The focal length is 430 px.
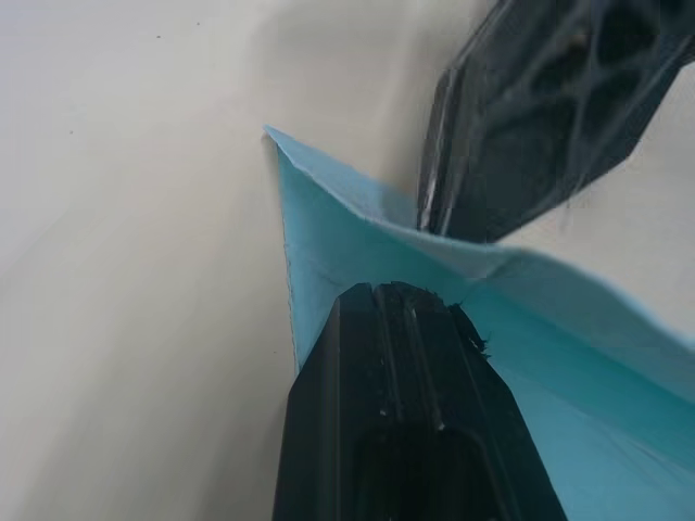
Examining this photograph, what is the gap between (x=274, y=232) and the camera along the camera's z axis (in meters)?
0.101

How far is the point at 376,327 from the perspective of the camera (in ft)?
0.223

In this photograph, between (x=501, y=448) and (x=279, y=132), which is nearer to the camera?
(x=501, y=448)

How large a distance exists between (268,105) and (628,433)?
0.114m

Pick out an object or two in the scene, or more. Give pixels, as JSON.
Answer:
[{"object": "ridge", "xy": [357, 206]}]

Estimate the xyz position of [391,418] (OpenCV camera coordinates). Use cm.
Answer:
(0.6, 2.1, 5.5)

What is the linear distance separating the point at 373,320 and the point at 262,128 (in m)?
0.063

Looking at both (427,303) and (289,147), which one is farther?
(289,147)

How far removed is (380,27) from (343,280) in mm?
71

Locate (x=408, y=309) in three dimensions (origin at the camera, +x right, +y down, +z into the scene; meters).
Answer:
(0.010, 0.008, 0.071)

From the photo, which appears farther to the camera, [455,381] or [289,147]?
[289,147]

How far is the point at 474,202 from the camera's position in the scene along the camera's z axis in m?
0.074

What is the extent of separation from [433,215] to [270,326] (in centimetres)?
4.4

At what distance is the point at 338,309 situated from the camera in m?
0.073

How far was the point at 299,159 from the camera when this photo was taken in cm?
10.2

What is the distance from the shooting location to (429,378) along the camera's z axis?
0.197 feet

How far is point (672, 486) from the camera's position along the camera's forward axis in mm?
90

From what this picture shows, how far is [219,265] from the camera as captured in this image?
99 mm
